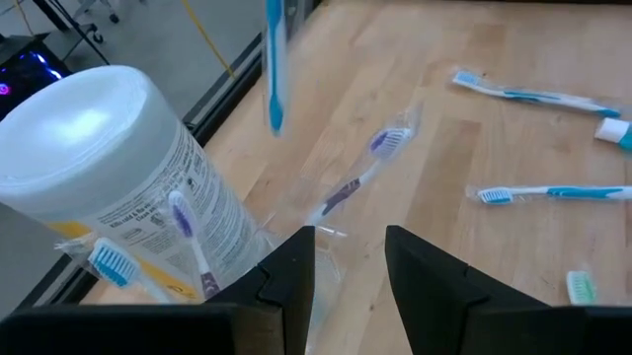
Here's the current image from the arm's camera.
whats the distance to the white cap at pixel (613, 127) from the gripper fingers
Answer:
0.381 metres.
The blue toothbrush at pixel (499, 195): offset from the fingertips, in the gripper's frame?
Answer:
Right 0.171 metres / down 0.068 metres / forward 0.201 metres.
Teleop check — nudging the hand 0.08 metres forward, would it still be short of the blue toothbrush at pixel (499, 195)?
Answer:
Yes.
